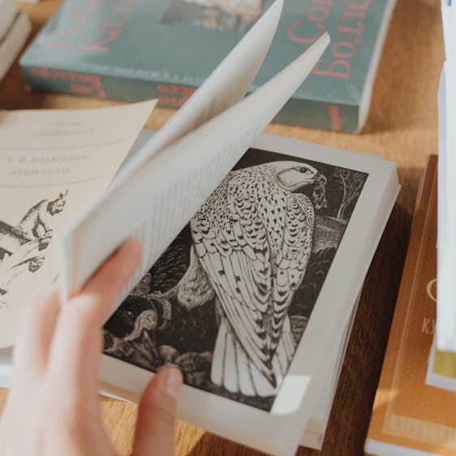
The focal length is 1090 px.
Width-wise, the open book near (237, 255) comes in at 15 centimeters.
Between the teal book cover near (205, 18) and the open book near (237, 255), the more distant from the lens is the teal book cover.
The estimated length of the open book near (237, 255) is 21 centimeters.
